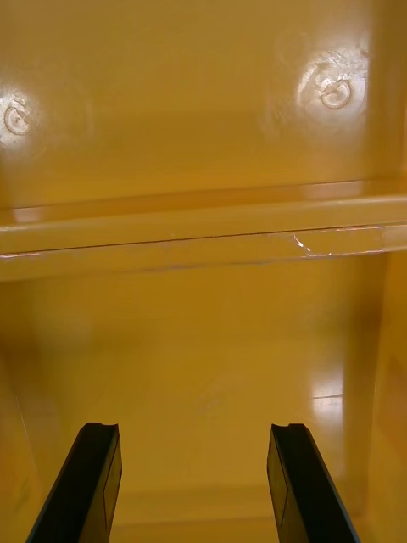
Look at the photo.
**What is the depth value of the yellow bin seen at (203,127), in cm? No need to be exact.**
Roughly 22 cm.

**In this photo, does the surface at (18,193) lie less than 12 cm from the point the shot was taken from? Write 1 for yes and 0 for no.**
0

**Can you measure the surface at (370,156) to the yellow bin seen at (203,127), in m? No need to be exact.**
I get 0.12 m.

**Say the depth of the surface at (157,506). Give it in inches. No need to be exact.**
12 in, roughly.

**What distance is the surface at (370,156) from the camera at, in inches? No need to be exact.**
Depth: 9 in.

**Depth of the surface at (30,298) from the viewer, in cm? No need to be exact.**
Its depth is about 25 cm.

